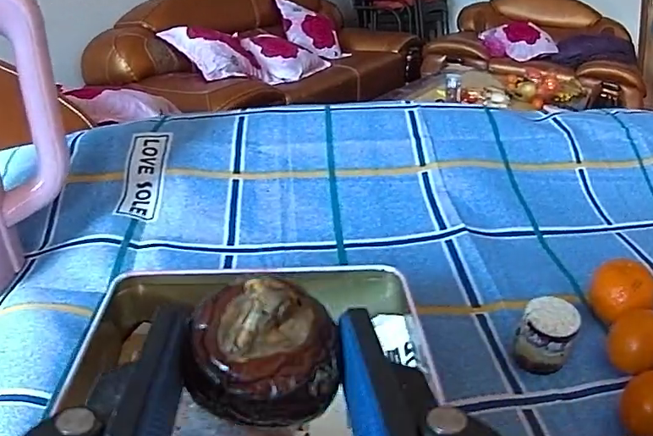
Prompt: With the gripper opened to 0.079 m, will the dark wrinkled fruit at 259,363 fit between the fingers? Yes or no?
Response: Yes

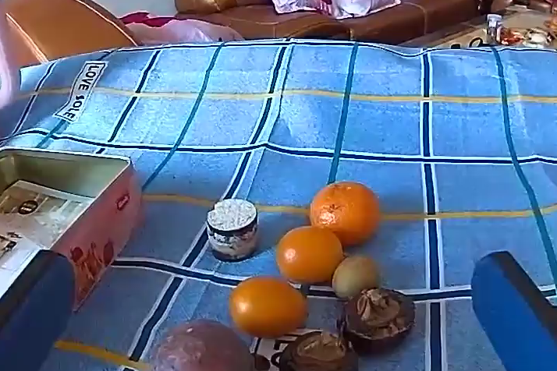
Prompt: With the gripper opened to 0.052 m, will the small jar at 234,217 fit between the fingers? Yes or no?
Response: Yes

